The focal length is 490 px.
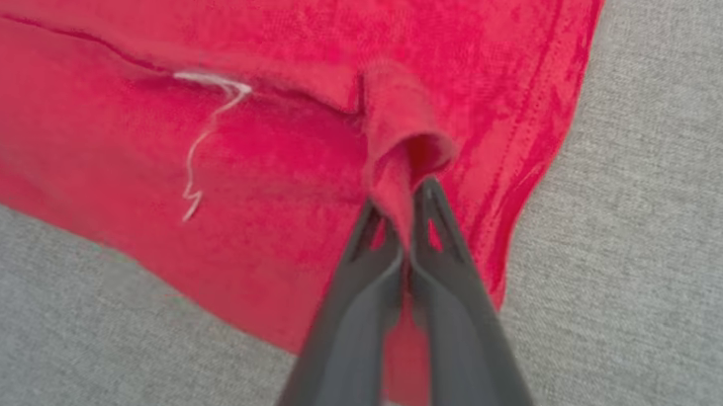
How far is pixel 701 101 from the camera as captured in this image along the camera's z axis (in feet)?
0.510

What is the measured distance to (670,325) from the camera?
141 millimetres

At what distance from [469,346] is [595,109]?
0.124 meters

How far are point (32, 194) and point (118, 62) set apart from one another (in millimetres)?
61

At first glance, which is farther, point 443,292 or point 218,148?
point 218,148

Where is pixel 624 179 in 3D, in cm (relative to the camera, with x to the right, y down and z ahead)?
(8.5, -0.7, 15.3)

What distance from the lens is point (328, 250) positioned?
0.157 metres

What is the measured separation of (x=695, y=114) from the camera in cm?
15.5

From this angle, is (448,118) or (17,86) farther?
(17,86)

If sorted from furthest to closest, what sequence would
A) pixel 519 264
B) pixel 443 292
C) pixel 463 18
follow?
pixel 463 18 > pixel 519 264 > pixel 443 292

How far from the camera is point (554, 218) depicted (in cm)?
15.4

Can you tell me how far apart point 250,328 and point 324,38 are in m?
0.108

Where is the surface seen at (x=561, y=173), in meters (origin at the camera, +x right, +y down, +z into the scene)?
(0.066, -0.010, 0.157)

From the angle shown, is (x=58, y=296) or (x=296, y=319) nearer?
(x=296, y=319)

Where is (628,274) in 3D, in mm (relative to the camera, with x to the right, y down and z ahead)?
(81, 22, 147)

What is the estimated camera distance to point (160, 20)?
0.201 metres

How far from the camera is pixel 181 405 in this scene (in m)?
0.166

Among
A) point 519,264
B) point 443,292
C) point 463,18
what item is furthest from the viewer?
point 463,18

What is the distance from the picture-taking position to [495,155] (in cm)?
15.7

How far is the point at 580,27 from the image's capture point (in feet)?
0.539

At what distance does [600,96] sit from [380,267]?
0.123 m

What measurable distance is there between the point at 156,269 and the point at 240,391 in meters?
0.050
